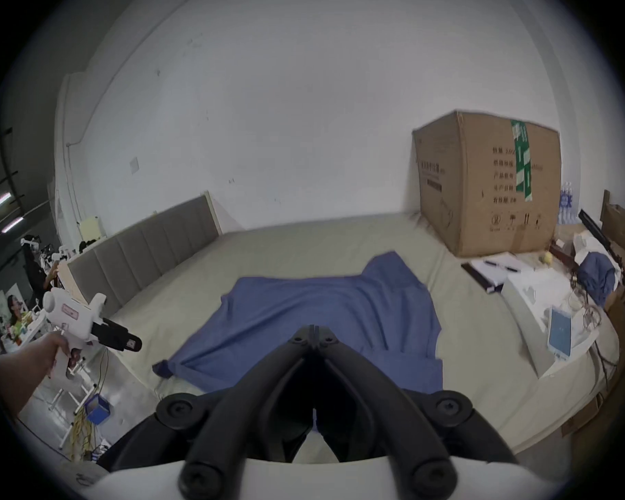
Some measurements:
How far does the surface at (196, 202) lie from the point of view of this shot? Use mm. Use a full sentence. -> The distance from the camera to the surface at (196, 202) is 1271 millimeters.
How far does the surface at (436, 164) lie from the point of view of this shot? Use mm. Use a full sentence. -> The distance from the camera to the surface at (436, 164) is 667 millimeters.
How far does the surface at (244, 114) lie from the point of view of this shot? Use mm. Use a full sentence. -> The distance from the camera to the surface at (244, 114) is 1066 millimeters.
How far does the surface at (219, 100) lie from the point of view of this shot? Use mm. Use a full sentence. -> The distance from the camera to the surface at (219, 100) is 1041 millimeters.
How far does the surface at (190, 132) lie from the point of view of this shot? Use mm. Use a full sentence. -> The distance from the camera to the surface at (190, 132) is 1194 millimeters.
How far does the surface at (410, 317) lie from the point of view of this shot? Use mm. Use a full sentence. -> The distance from the camera to the surface at (410, 317) is 391 millimeters.
